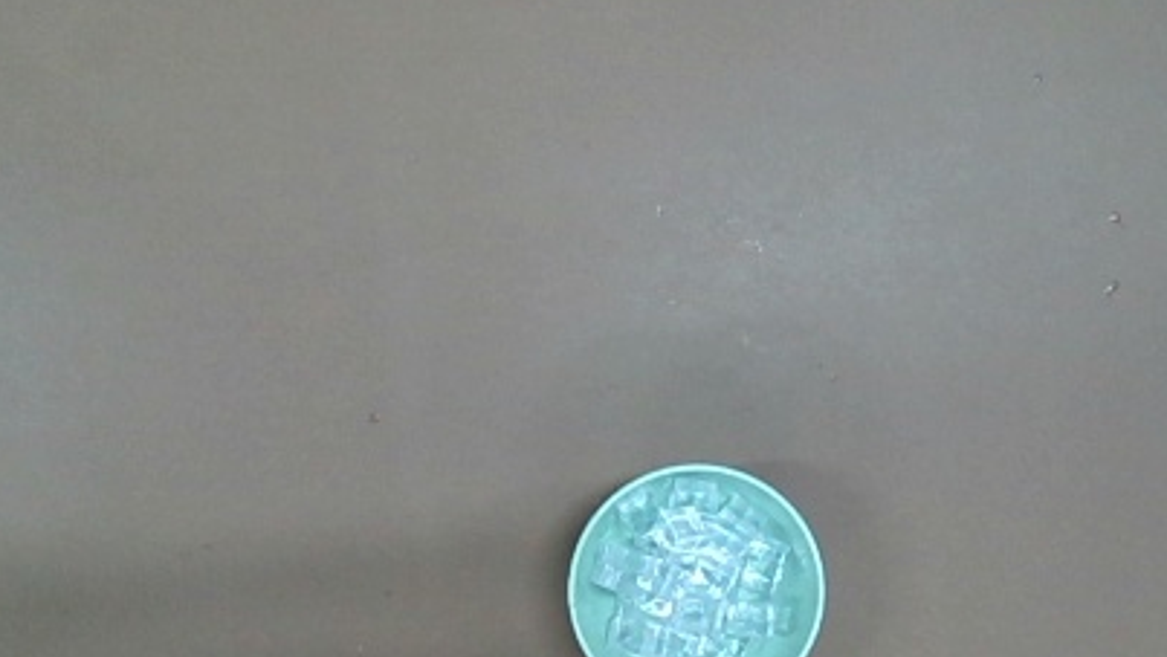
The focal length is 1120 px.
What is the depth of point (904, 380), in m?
0.632
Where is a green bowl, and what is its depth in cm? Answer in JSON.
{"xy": [693, 580], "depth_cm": 59.6}
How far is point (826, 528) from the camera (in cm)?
63.8
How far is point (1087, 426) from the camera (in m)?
0.633
